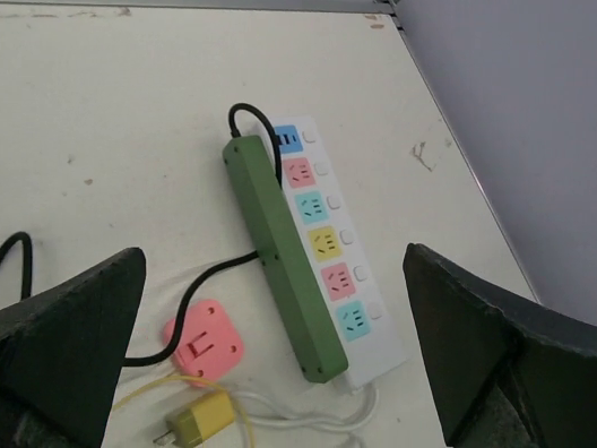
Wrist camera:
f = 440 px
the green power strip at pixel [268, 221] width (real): 4.5 cm
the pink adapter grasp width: 5.7 cm
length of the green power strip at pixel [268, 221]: 24.2 cm
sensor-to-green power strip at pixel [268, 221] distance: 42.2 cm
